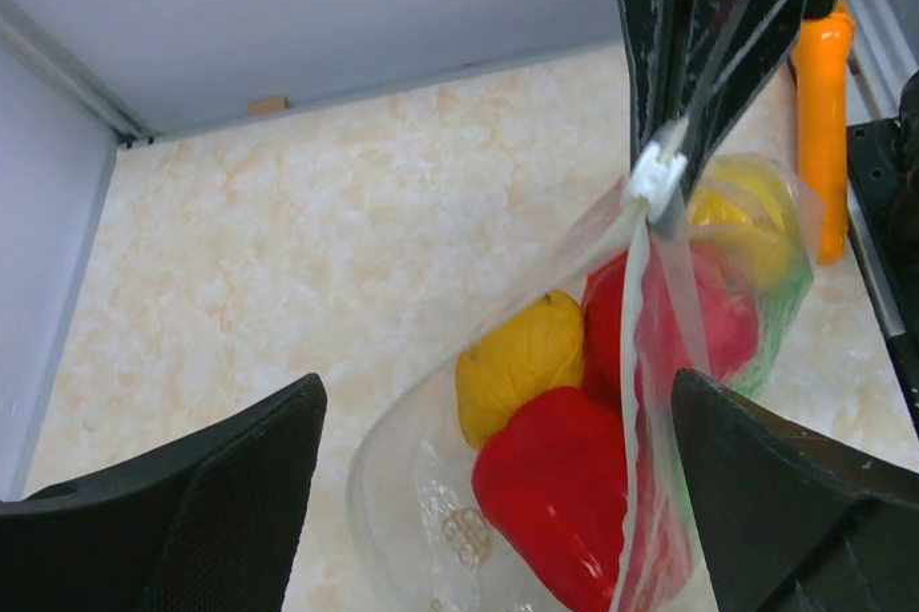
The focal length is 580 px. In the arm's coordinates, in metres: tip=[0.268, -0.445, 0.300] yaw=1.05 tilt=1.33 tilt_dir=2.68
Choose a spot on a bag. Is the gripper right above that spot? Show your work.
Bag: pixel (522, 508)
Where the gripper would land: (555, 452)
Offset right in the image ≈ -0.014 m
Offset up in the image ≈ -0.020 m
Image right, in the arm's axes = (cos(yaw), sin(yaw)) = (cos(1.05), sin(1.05)) = (0.498, 0.867)
Image up, in the arm's axes = (-sin(yaw), cos(yaw)) = (-0.867, 0.498)
Move = offset right × image right + offset up × image up = -0.014 × (0.498, 0.867) + (-0.020) × (-0.867, 0.498) = (0.010, -0.022) m
Target = tip + move = (0.268, -0.445) + (0.010, -0.022) = (0.278, -0.467) m
Length of the move = √(0.010² + (-0.022)²) = 0.024 m
Lined up (within 0.02 m)? 0.024 ≥ 0.02, so no
